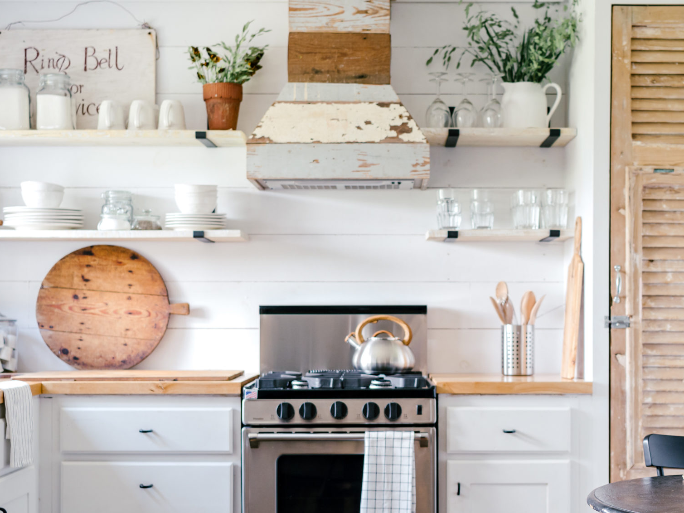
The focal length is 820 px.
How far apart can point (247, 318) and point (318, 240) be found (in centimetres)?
42

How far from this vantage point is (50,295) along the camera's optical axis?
332cm

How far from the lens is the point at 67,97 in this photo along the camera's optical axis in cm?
323

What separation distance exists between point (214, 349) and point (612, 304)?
1544mm

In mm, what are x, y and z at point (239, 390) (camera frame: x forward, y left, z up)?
(2681, 332, -438)

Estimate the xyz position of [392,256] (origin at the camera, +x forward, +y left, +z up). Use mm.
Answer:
(3257, -202, -2)

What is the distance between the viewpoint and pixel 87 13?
3.38 meters

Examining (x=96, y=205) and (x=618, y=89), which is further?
(x=96, y=205)

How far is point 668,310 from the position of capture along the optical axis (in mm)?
2675

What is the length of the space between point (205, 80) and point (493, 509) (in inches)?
76.0

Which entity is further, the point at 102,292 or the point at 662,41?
the point at 102,292

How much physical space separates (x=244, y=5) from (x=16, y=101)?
94 centimetres

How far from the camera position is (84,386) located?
272 centimetres

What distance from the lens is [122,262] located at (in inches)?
131

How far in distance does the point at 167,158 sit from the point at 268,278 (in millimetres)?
617

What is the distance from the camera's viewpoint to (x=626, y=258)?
269 centimetres

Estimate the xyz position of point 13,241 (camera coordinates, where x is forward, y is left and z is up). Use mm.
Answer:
(3331, 1281, 56)

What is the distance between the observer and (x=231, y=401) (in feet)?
8.84

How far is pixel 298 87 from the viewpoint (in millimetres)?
2982

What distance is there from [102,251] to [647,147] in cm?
210
